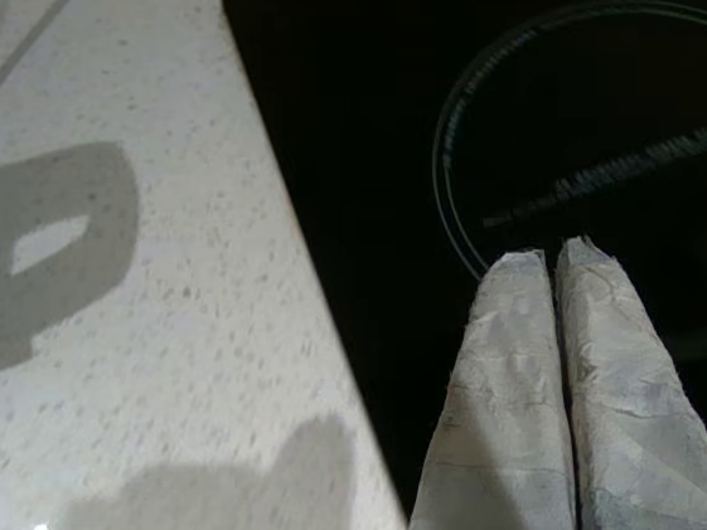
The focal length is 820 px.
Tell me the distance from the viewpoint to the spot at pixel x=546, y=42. About 16.4 in.
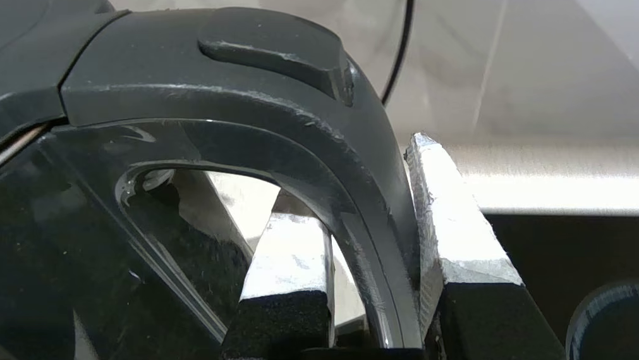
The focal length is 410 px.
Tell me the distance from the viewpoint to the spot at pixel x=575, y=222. About 17.0 in.
